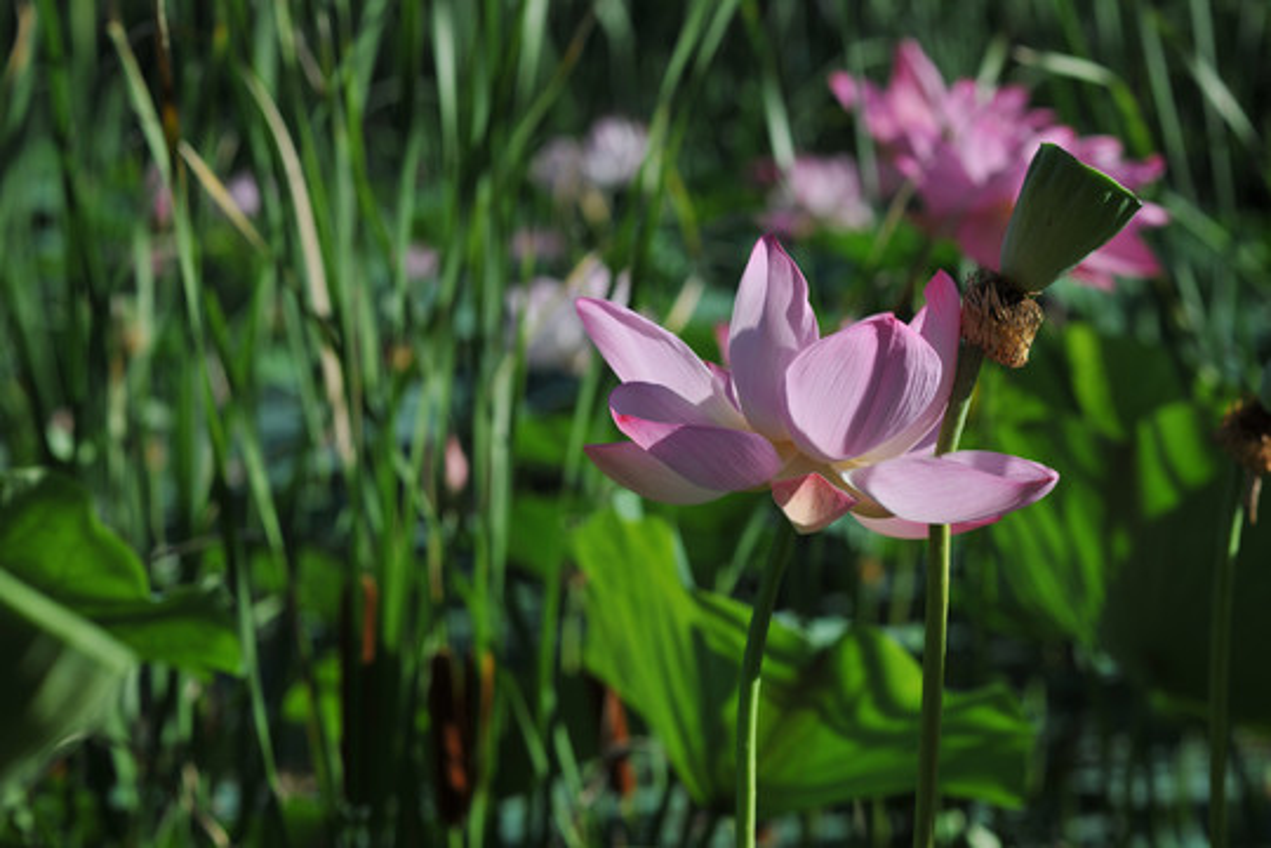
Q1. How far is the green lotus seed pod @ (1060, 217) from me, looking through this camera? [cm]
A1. around 74.2 cm

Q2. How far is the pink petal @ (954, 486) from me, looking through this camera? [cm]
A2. around 75.1 cm

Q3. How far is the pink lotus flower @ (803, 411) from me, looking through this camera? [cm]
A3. around 80.6 cm

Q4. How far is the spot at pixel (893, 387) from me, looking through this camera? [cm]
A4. around 79.5 cm

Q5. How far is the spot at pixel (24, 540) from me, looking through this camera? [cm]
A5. around 105.6 cm

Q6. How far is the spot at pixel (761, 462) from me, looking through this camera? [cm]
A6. around 78.9 cm

